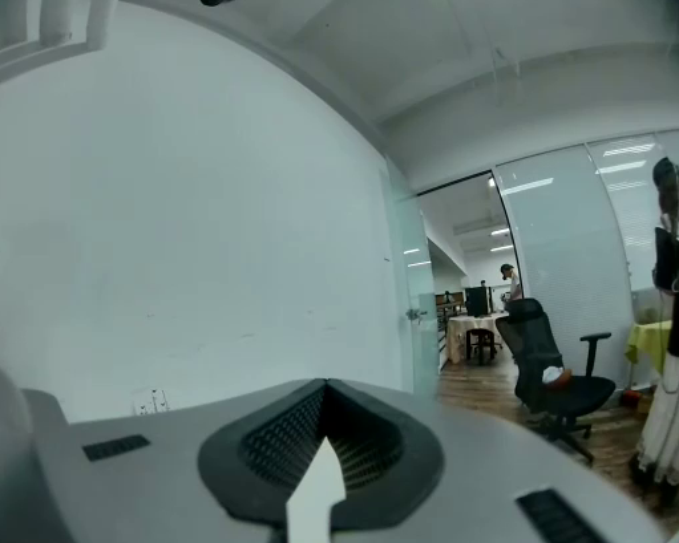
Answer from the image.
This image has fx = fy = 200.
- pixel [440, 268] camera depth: 150.1 inches
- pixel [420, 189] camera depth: 78.9 inches
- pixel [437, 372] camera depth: 63.0 inches
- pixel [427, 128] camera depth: 76.0 inches
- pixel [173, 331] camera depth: 15.6 inches
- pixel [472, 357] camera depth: 102.2 inches
